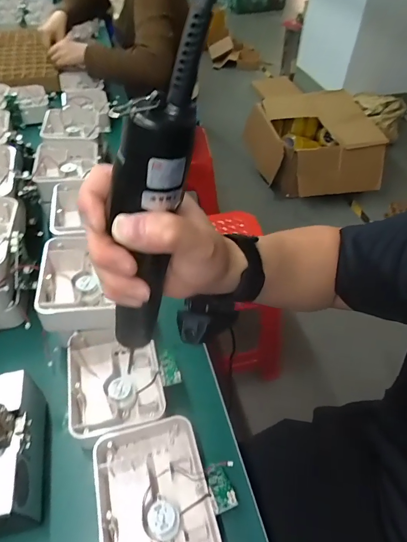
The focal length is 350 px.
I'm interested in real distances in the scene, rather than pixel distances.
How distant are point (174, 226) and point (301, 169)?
1566 millimetres

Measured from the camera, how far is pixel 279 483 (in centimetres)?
58.1

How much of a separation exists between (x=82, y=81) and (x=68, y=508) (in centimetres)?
94.7

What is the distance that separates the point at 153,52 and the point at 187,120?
31.34 inches

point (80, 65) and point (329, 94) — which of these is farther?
point (329, 94)

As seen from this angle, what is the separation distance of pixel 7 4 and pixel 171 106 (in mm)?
1631

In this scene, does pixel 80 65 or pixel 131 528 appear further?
pixel 80 65

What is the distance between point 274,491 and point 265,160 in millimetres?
1533

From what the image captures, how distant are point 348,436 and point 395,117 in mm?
2024

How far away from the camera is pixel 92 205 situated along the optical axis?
0.21 metres

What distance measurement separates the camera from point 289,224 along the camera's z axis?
1754 millimetres

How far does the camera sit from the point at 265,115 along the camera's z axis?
1.83 m

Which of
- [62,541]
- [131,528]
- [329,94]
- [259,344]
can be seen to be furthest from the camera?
[329,94]

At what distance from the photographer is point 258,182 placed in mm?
1780

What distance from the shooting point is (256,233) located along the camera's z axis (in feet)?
3.25

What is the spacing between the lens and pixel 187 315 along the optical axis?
0.30m

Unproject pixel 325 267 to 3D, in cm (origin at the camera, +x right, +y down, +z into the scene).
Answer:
(13.3, -0.4, 38.4)

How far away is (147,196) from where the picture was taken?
19.3cm

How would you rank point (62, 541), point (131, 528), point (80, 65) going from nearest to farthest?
point (62, 541) → point (131, 528) → point (80, 65)

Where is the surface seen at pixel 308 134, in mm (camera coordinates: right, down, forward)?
(580, -755, 1942)

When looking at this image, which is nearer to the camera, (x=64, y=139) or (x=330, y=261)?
(x=330, y=261)

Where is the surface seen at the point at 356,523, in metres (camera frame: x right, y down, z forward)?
(0.234, 0.387, 0.535)

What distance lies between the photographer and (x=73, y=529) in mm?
346
